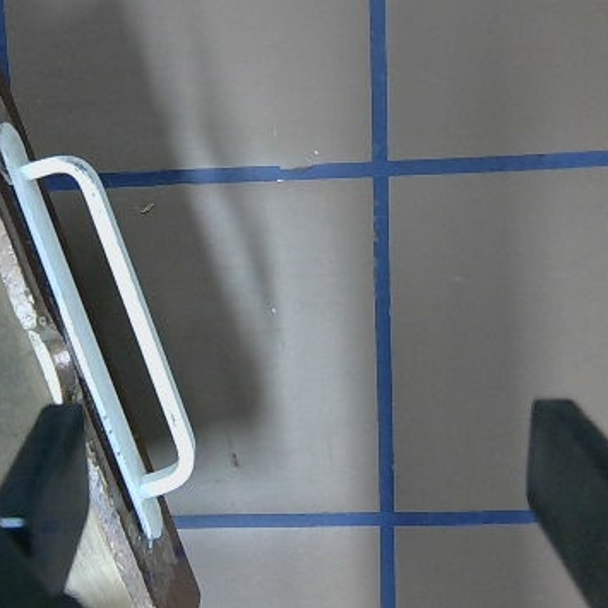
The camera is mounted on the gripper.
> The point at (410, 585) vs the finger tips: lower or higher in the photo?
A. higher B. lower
B
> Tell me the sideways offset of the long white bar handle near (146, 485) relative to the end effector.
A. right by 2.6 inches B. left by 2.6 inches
B
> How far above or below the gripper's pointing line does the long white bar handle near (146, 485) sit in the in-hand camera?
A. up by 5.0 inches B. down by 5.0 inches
B
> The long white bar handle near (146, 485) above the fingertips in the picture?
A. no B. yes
A
